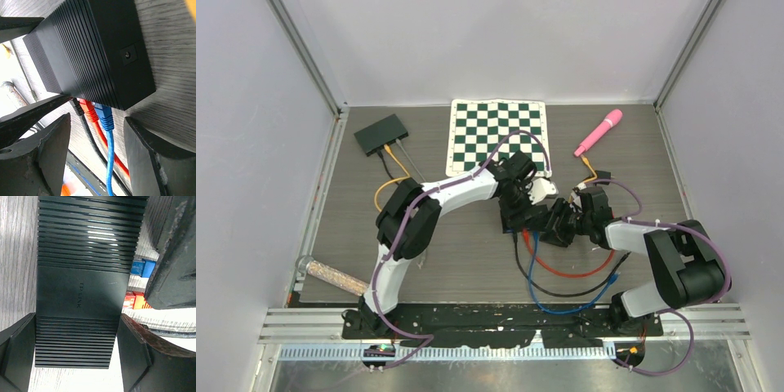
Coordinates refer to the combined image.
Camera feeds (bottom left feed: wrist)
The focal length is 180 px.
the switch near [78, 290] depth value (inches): 4.9
